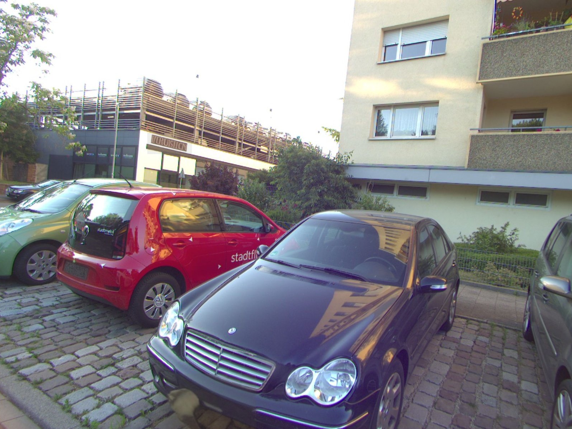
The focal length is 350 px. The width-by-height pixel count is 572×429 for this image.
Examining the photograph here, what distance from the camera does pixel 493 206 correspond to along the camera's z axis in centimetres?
1078

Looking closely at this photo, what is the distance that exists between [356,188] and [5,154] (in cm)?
3296

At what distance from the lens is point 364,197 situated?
35.9 feet

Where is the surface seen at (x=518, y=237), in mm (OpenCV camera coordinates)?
(7046, 664, 10270)

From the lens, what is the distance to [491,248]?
27.9 feet

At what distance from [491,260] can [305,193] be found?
636cm

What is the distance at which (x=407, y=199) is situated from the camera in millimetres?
12427

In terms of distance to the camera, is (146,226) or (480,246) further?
(480,246)

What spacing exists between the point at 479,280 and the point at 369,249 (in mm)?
3993

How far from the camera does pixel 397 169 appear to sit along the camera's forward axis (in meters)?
11.9

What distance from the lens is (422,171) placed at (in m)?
11.4

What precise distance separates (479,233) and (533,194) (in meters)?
2.72

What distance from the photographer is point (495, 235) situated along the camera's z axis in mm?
8788

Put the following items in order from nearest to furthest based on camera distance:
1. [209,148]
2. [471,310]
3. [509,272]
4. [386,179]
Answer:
[471,310] → [509,272] → [386,179] → [209,148]

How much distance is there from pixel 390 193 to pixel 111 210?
1071cm

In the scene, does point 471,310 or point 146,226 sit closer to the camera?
point 146,226

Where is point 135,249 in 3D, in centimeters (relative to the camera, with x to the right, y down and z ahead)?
(-157, 35, 378)

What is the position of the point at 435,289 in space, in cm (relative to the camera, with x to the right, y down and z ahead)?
(122, 58, 278)

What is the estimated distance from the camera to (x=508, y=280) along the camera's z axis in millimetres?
7101

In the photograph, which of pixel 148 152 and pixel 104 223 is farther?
pixel 148 152

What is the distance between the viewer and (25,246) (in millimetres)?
4992

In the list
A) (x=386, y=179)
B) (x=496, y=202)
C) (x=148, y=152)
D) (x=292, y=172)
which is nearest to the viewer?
(x=496, y=202)

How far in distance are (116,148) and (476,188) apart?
28.0 meters
